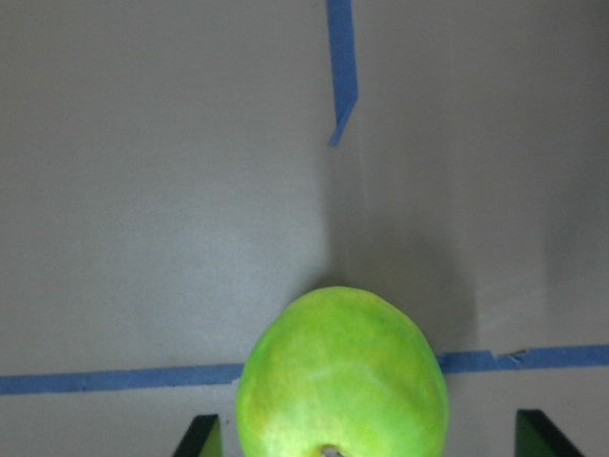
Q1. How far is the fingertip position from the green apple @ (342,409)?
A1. Approximately 0.5in

